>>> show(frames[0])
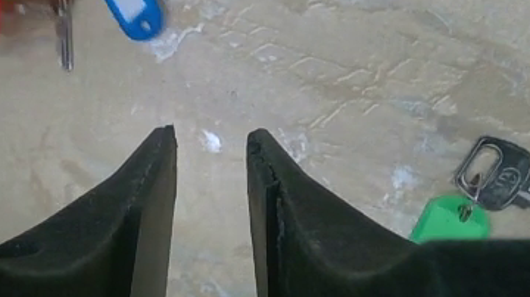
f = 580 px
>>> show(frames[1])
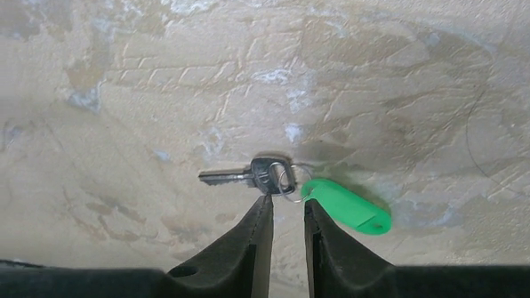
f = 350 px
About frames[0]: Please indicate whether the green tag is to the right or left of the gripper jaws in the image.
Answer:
Right
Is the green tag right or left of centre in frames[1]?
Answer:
Right
